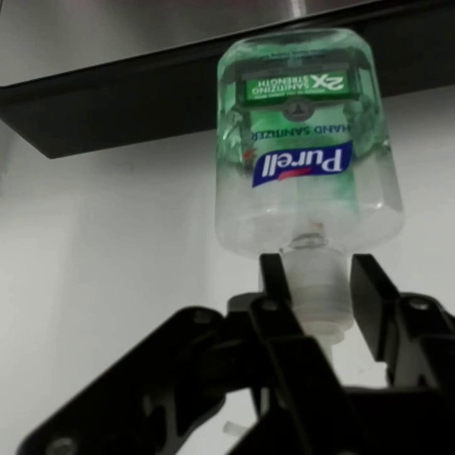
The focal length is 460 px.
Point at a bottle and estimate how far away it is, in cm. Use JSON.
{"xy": [308, 206], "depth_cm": 16.4}
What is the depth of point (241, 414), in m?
0.254
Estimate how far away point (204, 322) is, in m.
0.116
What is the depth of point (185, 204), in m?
0.333
